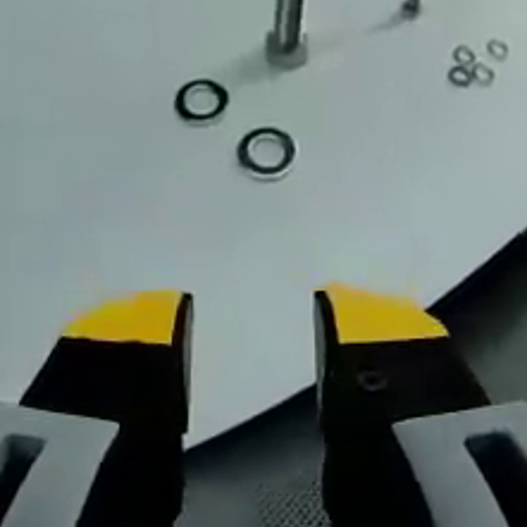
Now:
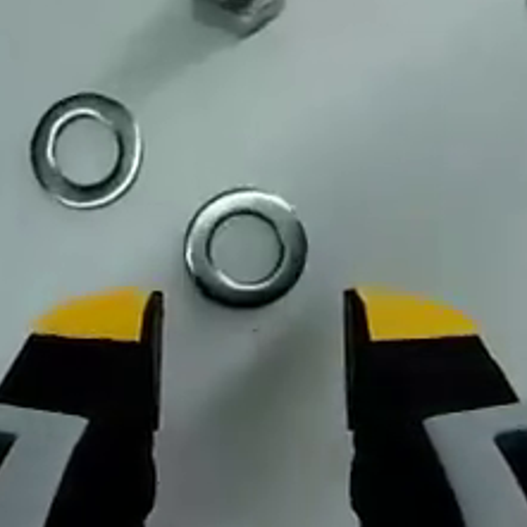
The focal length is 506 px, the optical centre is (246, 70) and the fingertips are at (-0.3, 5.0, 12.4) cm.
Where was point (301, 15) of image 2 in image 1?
[317, 66]
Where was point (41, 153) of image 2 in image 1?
[180, 101]
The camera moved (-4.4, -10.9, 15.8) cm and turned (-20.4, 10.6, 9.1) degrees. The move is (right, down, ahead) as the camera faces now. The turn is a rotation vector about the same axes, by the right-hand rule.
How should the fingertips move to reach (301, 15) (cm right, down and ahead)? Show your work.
Match in image 1: (317, 66)
Lens distortion: small
With the camera's turn undone = (317, 66) rotated by (20.4, -10.6, -9.1) degrees = (207, -126)
Parallax in y = -126 − 15 = -141 px
Pixels from centre = -126 − 70 = -196 px
Depth = (focal length × move down − pixels from centre × move ahead) ÷ parallax = (506 × (-10.9) − (-196) × 15.8) ÷ (-141) = (-5515.4 − (-3096.8)) ÷ (-141) = -2418.6 ÷ (-141) = 17.2 cm
Right of the camera = (x − centre x) × depth ÷ focal length = (301 − 246) × 17.2 ÷ 506 = 1.9 cm
Down from the camera = (y − centre y) × depth ÷ focal length = (15 − 70) × 17.2 ÷ 506 = -1.9 cm
Offset = (right, down, depth) − fingertips = (1.9, -1.9, 17.2) − (-0.3, 5.0, 12.4) = (2.2, -6.9, 4.8) cm
Would closing now pinch that exact spot? no
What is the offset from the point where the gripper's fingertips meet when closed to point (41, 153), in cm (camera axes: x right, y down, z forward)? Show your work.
Match in image 1: (180, 101)
Lens distortion: noticeable, but triangulation still works here
With the camera's turn undone = (180, 101) rotated by (20.4, -10.6, -9.1) degrees = (67, -67)
Parallax in y = -67 − 153 = -220 px
Pixels from centre = -67 − 70 = -137 px
Depth = (focal length × move down − pixels from centre × move ahead) ÷ parallax = (506 × (-10.9) − (-137) × 15.8) ÷ (-220) = (-5515.4 − (-2164.6)) ÷ (-220) = -3350.8 ÷ (-220) = 15.2 cm
Right of the camera ≈ -6.6 cm
Down from the camera ≈ 2.7 cm
Offset = (right, down, depth) − fingertips = (-6.6, 2.7, 15.2) − (-0.3, 5.0, 12.4) = (-6.3, -2.3, 2.8) cm
Would closing now pinch that exact spot? no
